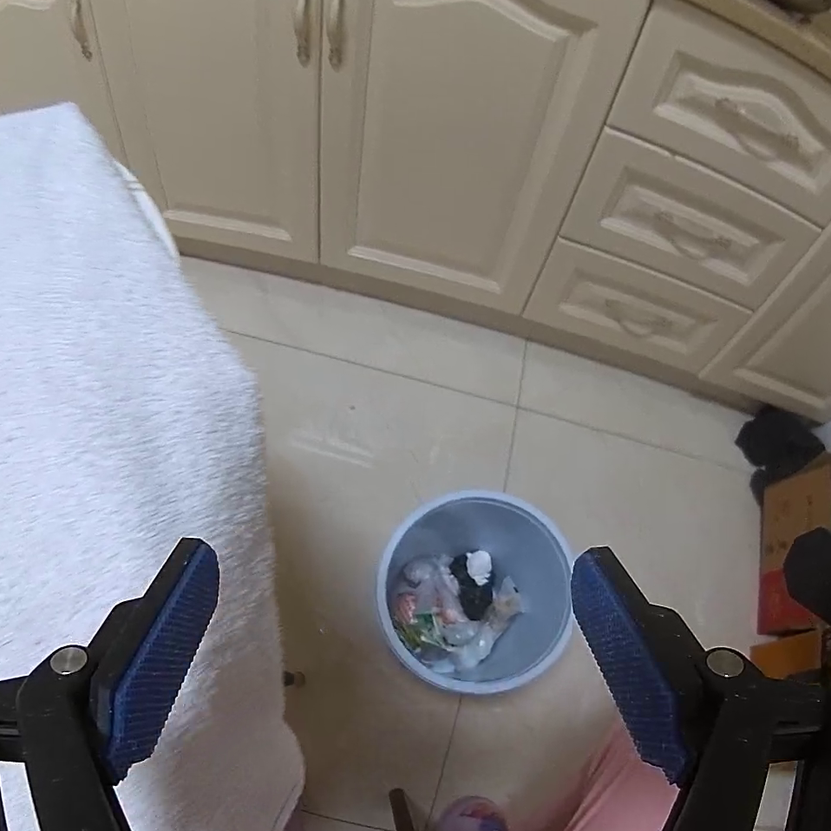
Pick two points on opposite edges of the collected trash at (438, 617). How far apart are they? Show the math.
Actual span ≈ 16.9 cm
Opposite edges: (407, 649), (491, 565)
Span in the image = √((491 - 407)² + (649 - 565)²) = 119 px
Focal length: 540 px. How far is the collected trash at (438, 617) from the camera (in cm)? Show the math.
Depth = focal length · actual span / span in the image = 540 · 16.9 / 119 = 76.7 cm
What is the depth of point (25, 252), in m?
0.195
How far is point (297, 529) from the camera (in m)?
0.843
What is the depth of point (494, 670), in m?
0.660
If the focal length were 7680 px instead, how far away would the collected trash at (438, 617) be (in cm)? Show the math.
Depth = focal length · actual span / span in the image = 7680 · 16.9 / 119 = 1090.7 cm
